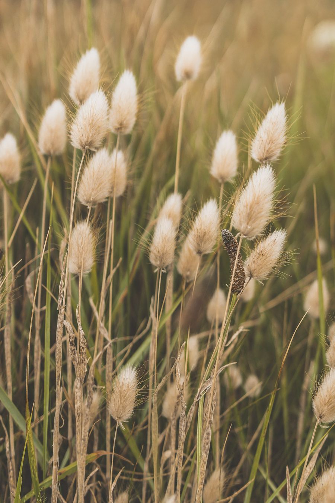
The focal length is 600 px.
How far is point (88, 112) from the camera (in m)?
0.278
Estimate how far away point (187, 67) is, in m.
0.338
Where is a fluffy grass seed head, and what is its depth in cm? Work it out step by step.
Position in the image: (255, 203)
Edges: (244, 236), (268, 164)
Size in the image = sqrt((268 - 244)^2 + (236 - 164)^2) = 76 px
Actual size ≈ 3.3 cm
Distance from the camera = focal length * actual size / size in the image = 600 * 3.3 / 76 = 26.1 cm
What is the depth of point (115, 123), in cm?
30.1
